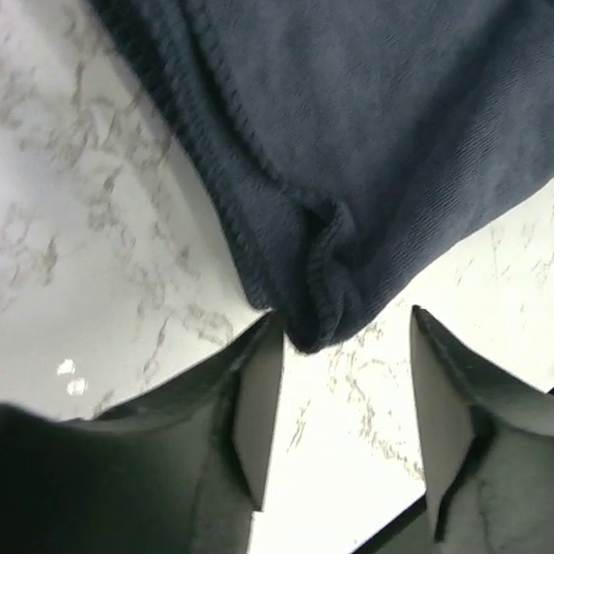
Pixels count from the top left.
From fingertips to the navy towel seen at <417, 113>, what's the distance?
About 92 millimeters
